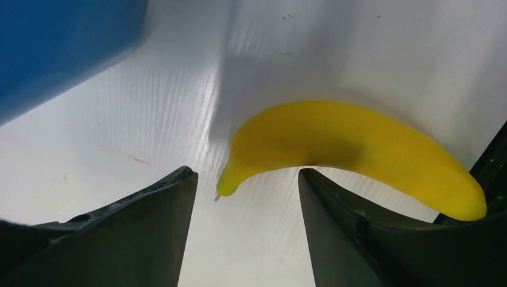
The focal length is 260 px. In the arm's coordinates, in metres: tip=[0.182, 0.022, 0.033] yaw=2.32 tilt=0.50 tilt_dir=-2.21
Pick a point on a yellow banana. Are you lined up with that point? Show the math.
Yellow banana: pixel (307, 133)
Spot straight below the gripper: (250, 160)
Gap right in the picture ≈ 0.035 m
Gap up in the picture ≈ 0.021 m
Picture right, in the arm's axes = (cos(yaw), sin(yaw)) = (cos(2.32), sin(2.32)) = (-0.681, 0.732)
Picture up, in the arm's axes = (-sin(yaw), cos(yaw)) = (-0.732, -0.681)
Move = gap right × picture right + gap up × picture up = 0.035 × (-0.681, 0.732) + 0.021 × (-0.732, -0.681) = (-0.039, 0.011) m
New position = tip + move = (0.182, 0.022) + (-0.039, 0.011) = (0.143, 0.033) m
Length of the move = √((-0.039)² + 0.011²) = 0.041 m
Lined up (within 0.02 m)? 0.041 ≥ 0.02, so no
